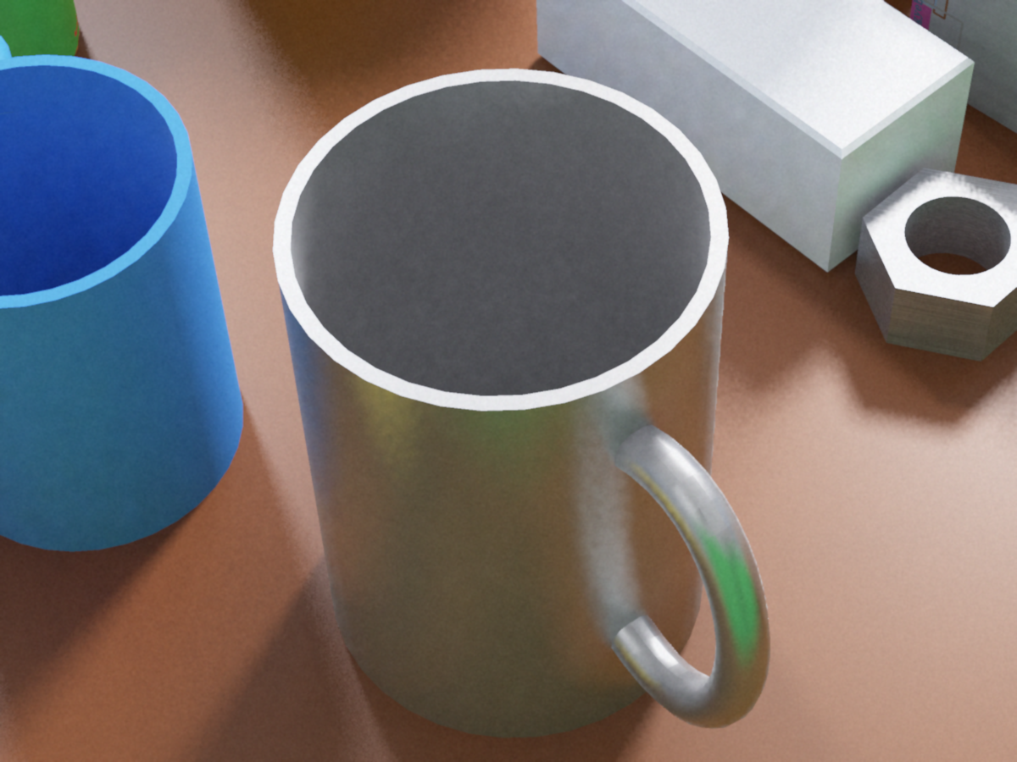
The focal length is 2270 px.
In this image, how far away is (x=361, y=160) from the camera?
43.1 cm

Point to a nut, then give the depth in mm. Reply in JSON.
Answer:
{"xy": [931, 295], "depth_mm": 515}

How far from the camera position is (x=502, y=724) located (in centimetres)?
46.7

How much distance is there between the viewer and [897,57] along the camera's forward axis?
0.530 m

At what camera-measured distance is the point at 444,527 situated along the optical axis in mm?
412

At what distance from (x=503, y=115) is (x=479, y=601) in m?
0.093

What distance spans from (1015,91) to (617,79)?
99mm

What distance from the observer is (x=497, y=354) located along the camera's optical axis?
0.496 metres

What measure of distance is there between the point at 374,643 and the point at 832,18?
190 millimetres

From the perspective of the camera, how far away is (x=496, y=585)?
42.5 cm

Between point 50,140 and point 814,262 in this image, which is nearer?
point 50,140

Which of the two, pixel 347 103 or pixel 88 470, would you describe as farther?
pixel 347 103

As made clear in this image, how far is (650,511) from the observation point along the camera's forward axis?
1.389 ft

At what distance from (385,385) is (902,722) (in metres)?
0.151

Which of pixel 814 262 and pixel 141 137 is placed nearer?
pixel 141 137

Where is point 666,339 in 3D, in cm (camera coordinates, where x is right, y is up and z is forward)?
(2.7, 0.7, 39.0)

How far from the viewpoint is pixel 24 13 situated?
560 millimetres

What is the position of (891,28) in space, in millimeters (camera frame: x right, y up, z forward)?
(91, 84, 537)
